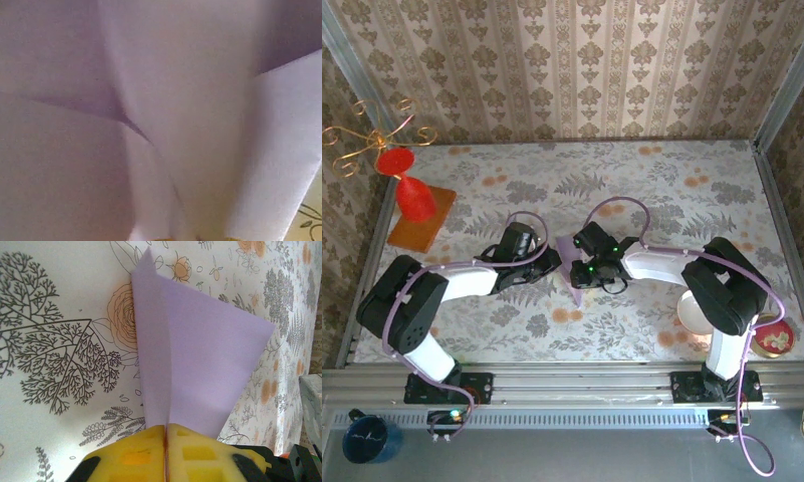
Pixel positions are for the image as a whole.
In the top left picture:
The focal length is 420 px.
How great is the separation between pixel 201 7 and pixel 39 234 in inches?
2.68

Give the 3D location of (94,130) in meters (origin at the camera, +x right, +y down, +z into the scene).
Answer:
(-0.016, 0.002, 0.106)

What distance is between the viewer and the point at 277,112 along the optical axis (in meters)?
0.087

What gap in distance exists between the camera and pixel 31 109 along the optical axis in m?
0.102

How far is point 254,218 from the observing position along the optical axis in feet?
0.308

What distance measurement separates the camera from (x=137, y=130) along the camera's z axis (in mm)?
104

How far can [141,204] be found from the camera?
0.108m

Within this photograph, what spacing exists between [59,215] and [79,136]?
0.068ft

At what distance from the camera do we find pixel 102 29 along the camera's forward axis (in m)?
0.100

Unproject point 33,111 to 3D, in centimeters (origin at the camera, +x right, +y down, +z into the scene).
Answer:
(-3.0, -0.2, 10.2)

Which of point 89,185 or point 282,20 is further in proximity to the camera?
point 89,185

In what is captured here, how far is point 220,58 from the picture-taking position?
3.52 inches

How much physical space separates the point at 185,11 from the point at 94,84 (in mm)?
29

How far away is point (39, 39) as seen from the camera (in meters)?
0.098

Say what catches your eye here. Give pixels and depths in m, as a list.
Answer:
- paper plane (185, 2): 0.090 m

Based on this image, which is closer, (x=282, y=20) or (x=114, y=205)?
(x=282, y=20)
